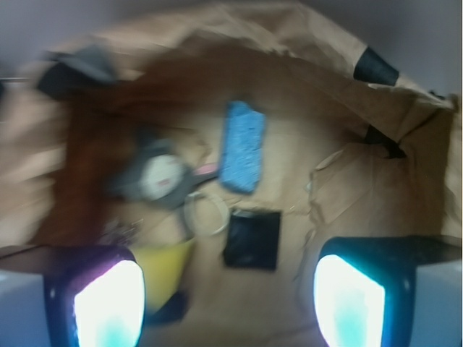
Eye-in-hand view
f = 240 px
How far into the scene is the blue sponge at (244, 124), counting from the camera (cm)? Approximately 19.1 cm
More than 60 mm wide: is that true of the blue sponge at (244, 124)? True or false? False
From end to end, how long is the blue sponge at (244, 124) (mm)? Approximately 71 mm
